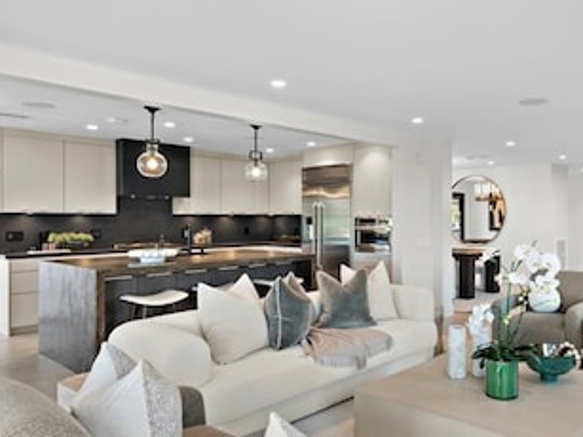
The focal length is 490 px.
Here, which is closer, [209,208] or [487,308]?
[487,308]

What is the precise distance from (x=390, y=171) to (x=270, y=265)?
2.10 meters

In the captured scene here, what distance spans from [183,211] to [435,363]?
5.97 meters

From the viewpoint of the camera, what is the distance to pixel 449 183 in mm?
6678

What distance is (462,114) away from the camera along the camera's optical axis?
16.3 feet

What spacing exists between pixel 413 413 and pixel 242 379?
1.07 meters

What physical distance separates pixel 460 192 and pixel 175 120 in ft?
26.4

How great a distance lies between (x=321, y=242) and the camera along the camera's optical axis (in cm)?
731

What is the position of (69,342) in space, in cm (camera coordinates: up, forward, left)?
(-109, 485, 185)

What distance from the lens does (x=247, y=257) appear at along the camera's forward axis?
545cm

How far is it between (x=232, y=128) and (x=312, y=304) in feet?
10.4

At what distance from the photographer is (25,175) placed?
6.97 meters

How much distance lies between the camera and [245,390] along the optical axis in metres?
2.99

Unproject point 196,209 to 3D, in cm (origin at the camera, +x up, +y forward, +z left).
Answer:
(13, 832, 138)

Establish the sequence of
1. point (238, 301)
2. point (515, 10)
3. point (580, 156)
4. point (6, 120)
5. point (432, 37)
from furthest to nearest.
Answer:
point (580, 156) → point (6, 120) → point (238, 301) → point (432, 37) → point (515, 10)

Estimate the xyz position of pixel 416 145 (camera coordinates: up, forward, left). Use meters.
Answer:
(1.00, 6.47, -1.75)

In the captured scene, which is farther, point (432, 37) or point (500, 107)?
point (500, 107)

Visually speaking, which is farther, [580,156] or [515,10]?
[580,156]

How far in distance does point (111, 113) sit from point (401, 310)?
3.63 m

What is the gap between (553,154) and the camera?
756cm

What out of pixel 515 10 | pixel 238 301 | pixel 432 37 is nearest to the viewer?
pixel 515 10

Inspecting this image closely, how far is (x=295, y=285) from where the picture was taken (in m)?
3.71

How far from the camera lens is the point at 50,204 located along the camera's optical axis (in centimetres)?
714
